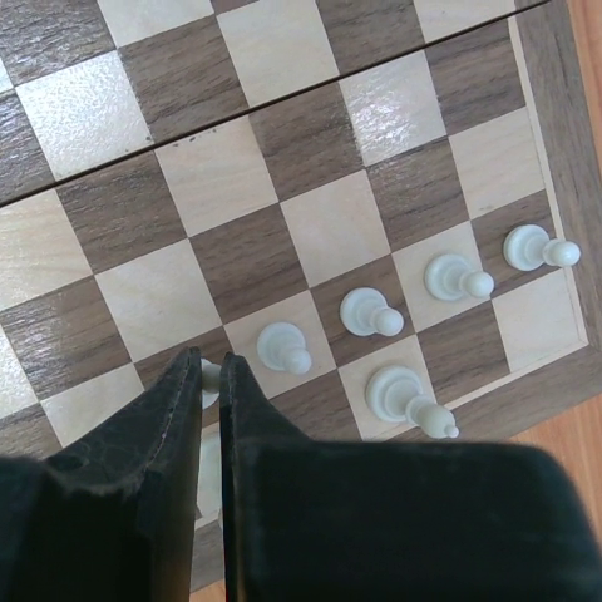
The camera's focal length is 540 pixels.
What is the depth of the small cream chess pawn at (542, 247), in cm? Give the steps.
Physical size ~ 2.3 cm
Edges: (504, 247), (578, 247)
Size in pixels = 578 - 504 = 74 px
Distance from the camera = focal length * physical size / size in pixels = 540 * 2.3 / 74 = 16.8 cm
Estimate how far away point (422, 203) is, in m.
0.179
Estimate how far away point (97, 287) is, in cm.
16.3
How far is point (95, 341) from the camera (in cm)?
16.6
